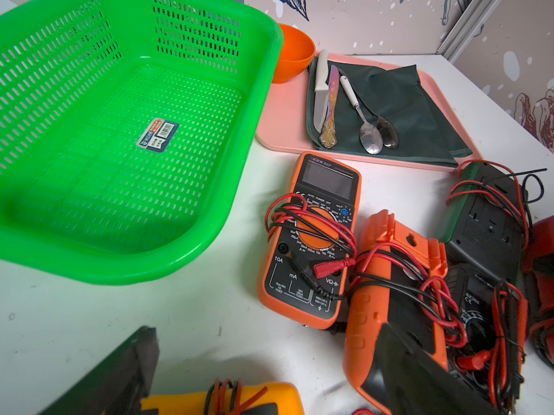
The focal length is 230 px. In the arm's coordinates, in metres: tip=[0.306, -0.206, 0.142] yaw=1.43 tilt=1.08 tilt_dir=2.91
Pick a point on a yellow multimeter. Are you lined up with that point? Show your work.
Yellow multimeter: pixel (256, 397)
Spot straight below the gripper: (242, 354)
Offset right in the image ≈ 0.007 m
Offset up in the image ≈ -0.024 m
Image right, in the arm's axes = (cos(yaw), sin(yaw)) = (cos(1.43), sin(1.43)) = (0.140, 0.990)
Image up, in the arm's axes = (-sin(yaw), cos(yaw)) = (-0.990, 0.140)
Move = offset right × image right + offset up × image up = 0.007 × (0.140, 0.990) + (-0.024) × (-0.990, 0.140) = (0.025, 0.004) m
Target = tip + move = (0.306, -0.206) + (0.025, 0.004) = (0.331, -0.202) m
Distance to move = √(0.025² + 0.004²) = 0.025 m
Lined up (within 0.02 m)? 0.025 ≥ 0.02, so no
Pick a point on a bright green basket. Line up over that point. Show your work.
Bright green basket: pixel (119, 272)
Spot straight below the gripper: (242, 354)
Offset right in the image ≈ -0.078 m
Offset up in the image ≈ 0.032 m
Image right, in the arm's axes = (cos(yaw), sin(yaw)) = (cos(1.43), sin(1.43)) = (0.140, 0.990)
Image up, in the arm's axes = (-sin(yaw), cos(yaw)) = (-0.990, 0.140)
Move = offset right × image right + offset up × image up = -0.078 × (0.140, 0.990) + 0.032 × (-0.990, 0.140) = (-0.043, -0.073) m
Target = tip + move = (0.306, -0.206) + (-0.043, -0.073) = (0.263, -0.279) m
Distance to move = √((-0.043)² + (-0.073)²) = 0.085 m
Lined up before moving (within 0.02 m)? 0.085 ≥ 0.02, so no
